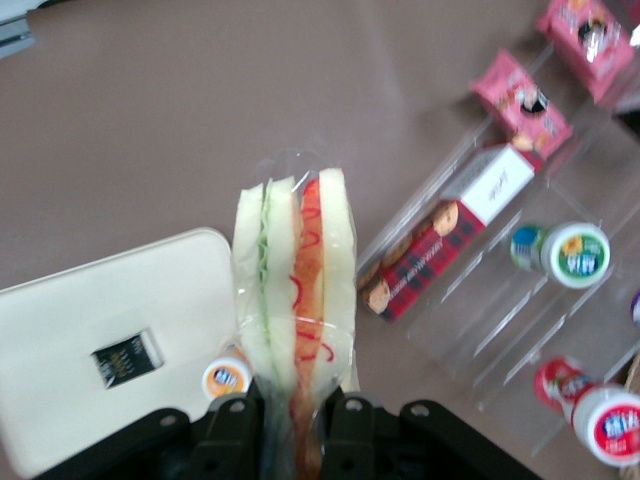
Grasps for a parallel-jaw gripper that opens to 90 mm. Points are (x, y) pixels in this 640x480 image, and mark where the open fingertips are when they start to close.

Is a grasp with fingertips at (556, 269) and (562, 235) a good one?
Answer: No

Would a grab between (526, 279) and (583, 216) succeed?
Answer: Yes

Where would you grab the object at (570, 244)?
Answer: [[550, 291], [569, 213]]

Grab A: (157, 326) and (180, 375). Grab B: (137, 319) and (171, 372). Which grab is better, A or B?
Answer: B

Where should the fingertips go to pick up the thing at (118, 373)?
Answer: [[119, 331], [142, 380]]

